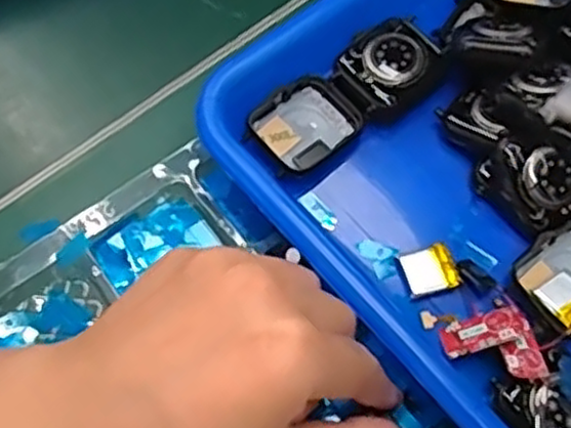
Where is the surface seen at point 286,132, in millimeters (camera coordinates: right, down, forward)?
(0, -34, 306)

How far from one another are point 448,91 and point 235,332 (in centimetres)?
16.0

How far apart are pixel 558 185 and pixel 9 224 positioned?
22.6 cm

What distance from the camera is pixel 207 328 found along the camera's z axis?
211mm

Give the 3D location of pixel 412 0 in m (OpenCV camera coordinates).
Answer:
(0.056, -0.094, 0.324)

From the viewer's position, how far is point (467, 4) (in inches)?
12.95

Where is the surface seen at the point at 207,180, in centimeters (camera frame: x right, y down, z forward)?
(-3.3, -1.4, 31.3)

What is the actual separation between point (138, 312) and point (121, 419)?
0.112 feet

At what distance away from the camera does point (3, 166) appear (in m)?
0.312

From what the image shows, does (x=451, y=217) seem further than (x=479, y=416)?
Yes

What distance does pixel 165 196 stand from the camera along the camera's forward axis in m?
0.308

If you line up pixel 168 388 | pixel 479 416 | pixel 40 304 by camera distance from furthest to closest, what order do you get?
pixel 40 304
pixel 479 416
pixel 168 388

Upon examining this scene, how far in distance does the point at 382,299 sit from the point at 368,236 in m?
0.027

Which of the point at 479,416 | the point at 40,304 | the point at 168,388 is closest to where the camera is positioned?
the point at 168,388

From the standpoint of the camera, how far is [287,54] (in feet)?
0.993

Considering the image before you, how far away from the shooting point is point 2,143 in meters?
0.315

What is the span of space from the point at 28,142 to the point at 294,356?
0.585 ft

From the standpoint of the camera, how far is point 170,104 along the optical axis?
1.098ft

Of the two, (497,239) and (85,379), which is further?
(497,239)

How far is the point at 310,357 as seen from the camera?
0.203 metres

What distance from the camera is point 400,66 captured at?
30.3 cm

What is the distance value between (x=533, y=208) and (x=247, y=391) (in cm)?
14.6
